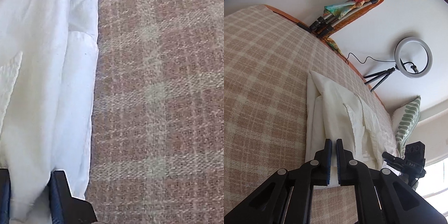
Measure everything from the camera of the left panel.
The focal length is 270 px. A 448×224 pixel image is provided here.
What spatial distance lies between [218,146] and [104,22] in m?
0.108

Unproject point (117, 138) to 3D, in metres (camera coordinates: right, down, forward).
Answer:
(0.003, 0.014, 0.143)

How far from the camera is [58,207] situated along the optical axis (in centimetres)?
9.5

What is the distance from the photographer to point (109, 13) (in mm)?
174

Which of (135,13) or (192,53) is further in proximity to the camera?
(135,13)

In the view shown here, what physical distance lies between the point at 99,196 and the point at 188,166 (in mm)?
49

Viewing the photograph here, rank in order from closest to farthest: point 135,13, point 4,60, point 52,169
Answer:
point 52,169 < point 4,60 < point 135,13

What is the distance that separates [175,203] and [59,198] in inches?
2.14

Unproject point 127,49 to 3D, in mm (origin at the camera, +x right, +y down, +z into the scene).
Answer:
(10, -36, 157)

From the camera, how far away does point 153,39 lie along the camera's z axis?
0.150 meters

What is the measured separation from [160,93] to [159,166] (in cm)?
3.7

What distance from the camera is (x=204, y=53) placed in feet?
0.434

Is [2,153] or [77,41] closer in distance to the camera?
[2,153]

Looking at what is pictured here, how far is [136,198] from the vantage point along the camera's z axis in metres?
0.126

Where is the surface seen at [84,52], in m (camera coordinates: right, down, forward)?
(-0.015, -0.033, 0.145)

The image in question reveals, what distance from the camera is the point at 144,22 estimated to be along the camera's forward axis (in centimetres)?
15.8

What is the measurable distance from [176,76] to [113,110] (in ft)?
0.132

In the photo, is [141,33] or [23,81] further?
[141,33]

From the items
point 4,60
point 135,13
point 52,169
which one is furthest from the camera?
point 135,13

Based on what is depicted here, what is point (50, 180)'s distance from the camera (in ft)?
0.364

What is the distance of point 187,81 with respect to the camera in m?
0.133

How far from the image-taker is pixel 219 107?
121 millimetres
